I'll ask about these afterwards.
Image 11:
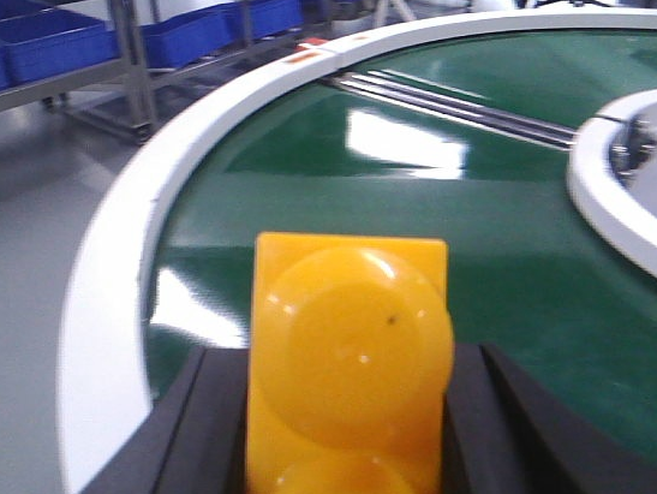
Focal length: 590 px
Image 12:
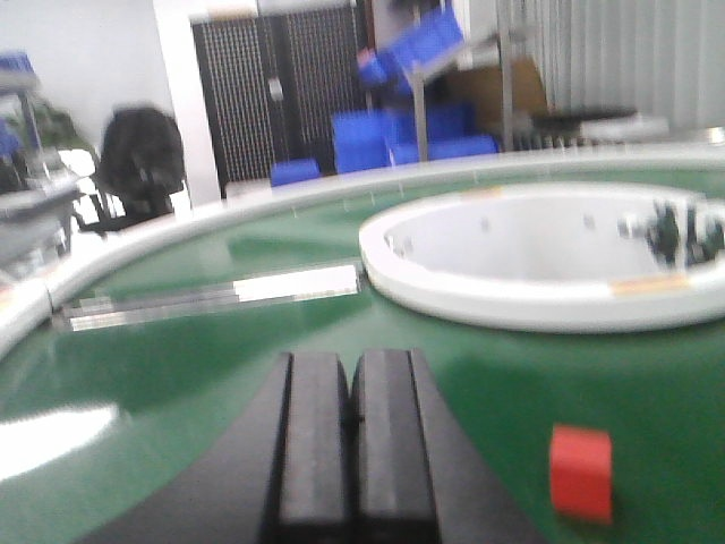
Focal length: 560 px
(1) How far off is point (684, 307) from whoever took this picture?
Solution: Looks like 58.3 cm.
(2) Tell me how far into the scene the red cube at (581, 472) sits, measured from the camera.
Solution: About 34.7 cm.
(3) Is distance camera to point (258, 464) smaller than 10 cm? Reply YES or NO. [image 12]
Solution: YES
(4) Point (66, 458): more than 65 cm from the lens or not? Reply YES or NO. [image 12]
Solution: NO
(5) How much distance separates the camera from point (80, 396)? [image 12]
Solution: Maybe 58.9 cm.
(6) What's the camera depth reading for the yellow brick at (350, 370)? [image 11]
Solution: 9.2 cm.
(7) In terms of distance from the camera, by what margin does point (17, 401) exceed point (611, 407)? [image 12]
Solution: Point (17, 401) sits 13.2 cm further back.
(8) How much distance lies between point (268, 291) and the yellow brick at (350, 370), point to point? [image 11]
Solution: About 1.8 cm apart.
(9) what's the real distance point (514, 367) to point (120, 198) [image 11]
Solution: About 62.2 cm.
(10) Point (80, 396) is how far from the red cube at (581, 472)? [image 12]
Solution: I get 48.7 cm.
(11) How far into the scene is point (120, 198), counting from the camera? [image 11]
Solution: It's roughly 66.7 cm from the lens.
